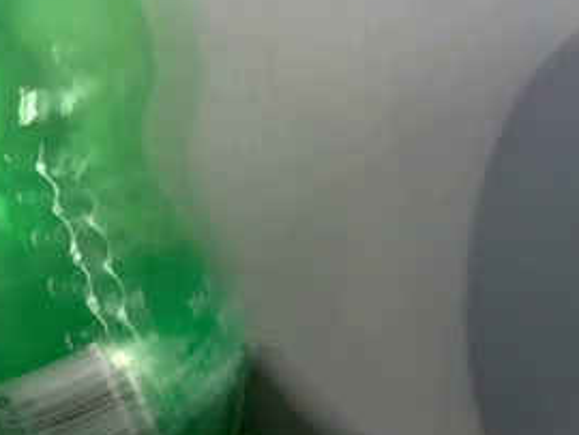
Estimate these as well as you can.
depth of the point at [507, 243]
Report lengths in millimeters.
Approximately 233 millimeters
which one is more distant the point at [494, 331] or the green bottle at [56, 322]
The point at [494, 331]
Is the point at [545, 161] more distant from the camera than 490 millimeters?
No
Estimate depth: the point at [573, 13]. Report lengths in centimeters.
Approximately 26.7 centimeters
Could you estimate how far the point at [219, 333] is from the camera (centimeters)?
Approximately 12.5 centimeters
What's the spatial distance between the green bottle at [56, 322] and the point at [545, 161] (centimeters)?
Approximately 15.6 centimeters
